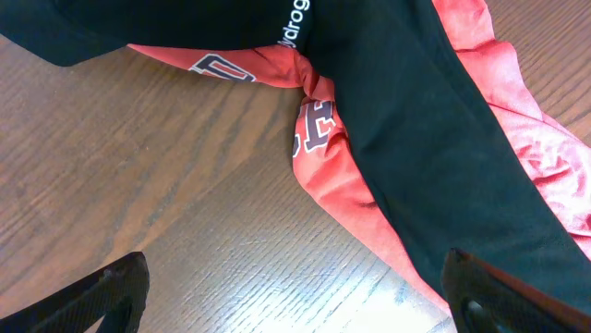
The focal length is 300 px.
Say whether the arm needs to shift left or right to align with the cloth at (552, 154). Reply in plain English.
Horizontally, the cloth at (552, 154) is offset from the gripper to the right.
Along the approach direction, how far is the cloth at (552, 154) past the fingertips? No need to be exact. Reply in plain English.
The approach-axis offset between the TCP and the cloth at (552, 154) is 16 centimeters.
